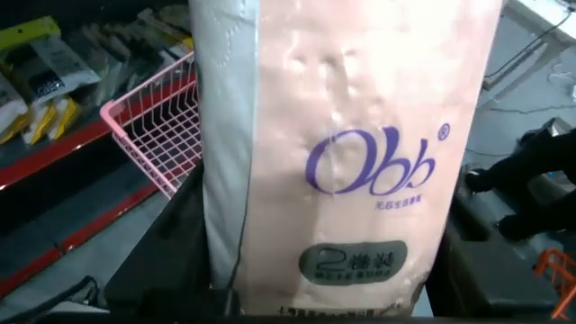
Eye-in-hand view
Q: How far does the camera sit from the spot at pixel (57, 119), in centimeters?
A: roughly 70.6 cm
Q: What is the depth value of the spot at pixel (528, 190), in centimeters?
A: roughly 139.6 cm
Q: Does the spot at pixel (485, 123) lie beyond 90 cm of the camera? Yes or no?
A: yes
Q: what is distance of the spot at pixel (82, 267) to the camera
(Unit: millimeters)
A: roughly 1025 mm
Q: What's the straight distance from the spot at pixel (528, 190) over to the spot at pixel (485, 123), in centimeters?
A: roughly 55.3 cm
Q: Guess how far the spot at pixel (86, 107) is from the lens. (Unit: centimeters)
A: roughly 74.0 cm
